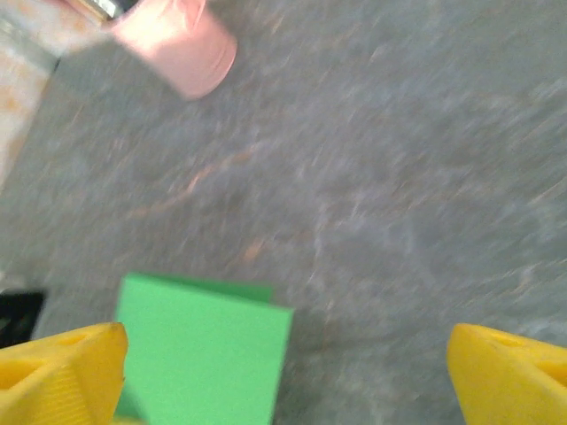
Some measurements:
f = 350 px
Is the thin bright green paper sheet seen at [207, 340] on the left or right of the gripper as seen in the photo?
Left.
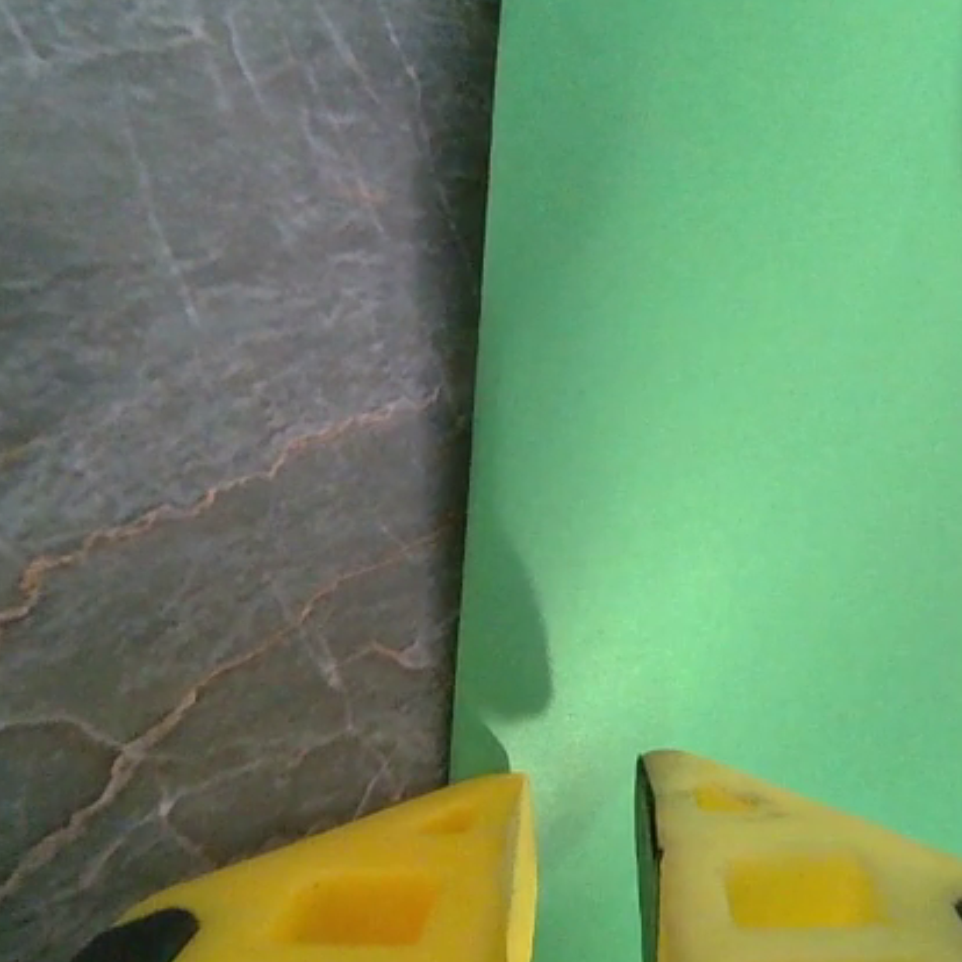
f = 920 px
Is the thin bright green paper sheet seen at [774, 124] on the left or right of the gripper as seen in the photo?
Right.
